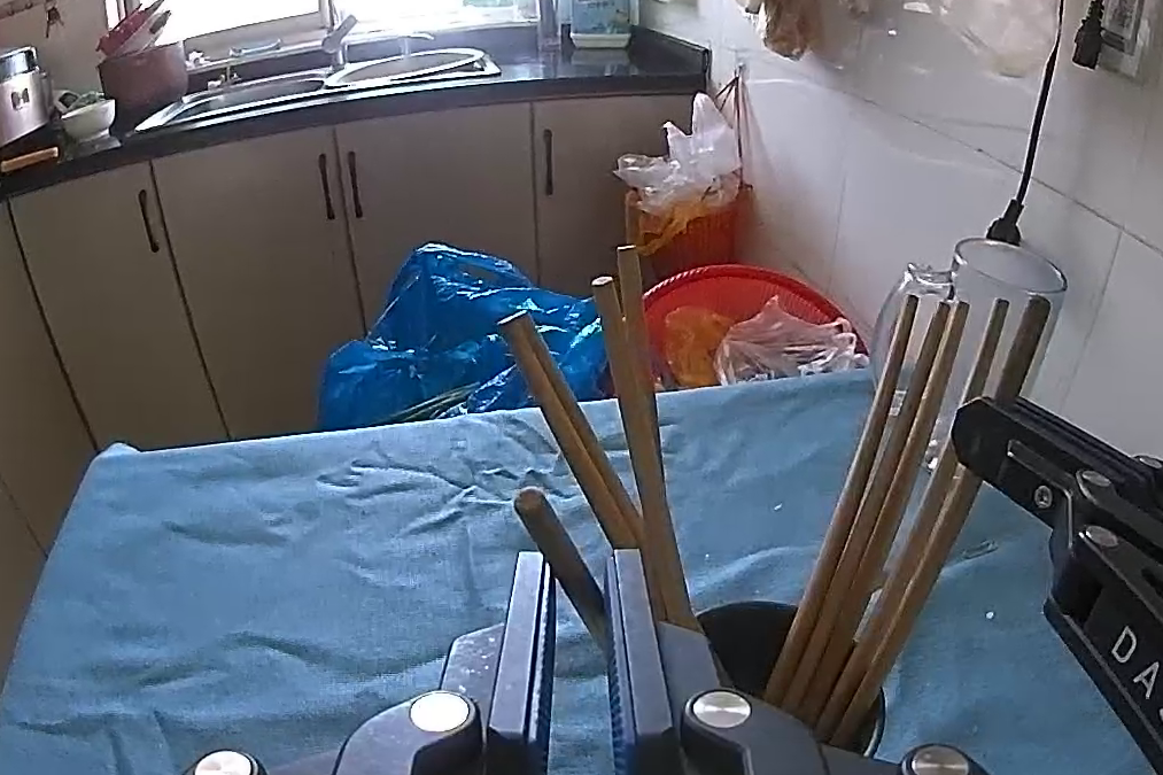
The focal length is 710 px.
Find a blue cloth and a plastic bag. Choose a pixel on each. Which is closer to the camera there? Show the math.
Blue cloth: pixel (250, 596), depth ~ 35.9 cm
Plastic bag: pixel (767, 347), depth ~ 87.9 cm
Depths: 35.9 < 87.9
Closer to the camera: blue cloth
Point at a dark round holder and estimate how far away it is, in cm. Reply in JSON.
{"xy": [747, 632], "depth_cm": 24.0}
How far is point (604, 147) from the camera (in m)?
1.32
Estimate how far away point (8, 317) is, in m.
1.06
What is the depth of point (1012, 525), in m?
0.40
